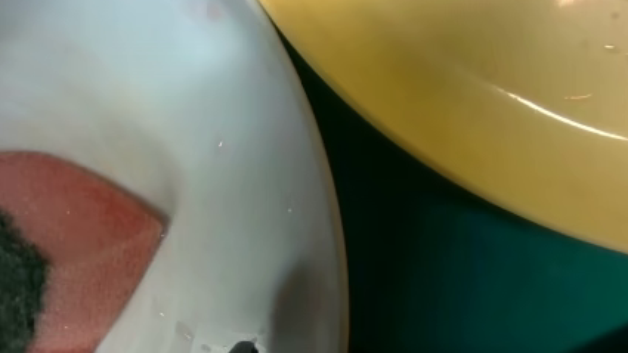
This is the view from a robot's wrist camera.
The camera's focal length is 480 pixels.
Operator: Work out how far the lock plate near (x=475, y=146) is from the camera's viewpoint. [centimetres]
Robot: No lock plate in view.
